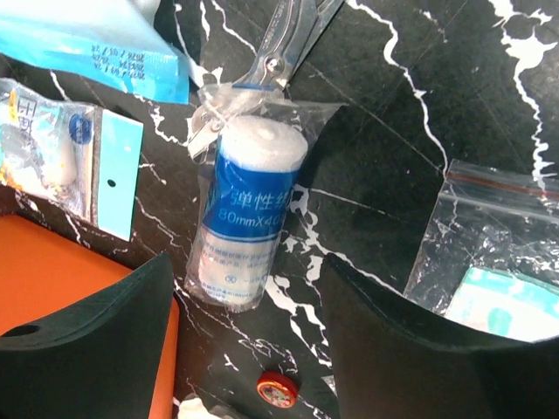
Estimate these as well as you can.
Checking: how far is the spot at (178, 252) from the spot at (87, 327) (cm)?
~13.4 centimetres
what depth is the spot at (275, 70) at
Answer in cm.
~13.3 centimetres
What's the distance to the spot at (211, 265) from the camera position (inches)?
~6.1 inches
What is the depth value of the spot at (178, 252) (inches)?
~8.1 inches
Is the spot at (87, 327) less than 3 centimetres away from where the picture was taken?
no
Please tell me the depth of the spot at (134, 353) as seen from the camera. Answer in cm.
~9.6 centimetres
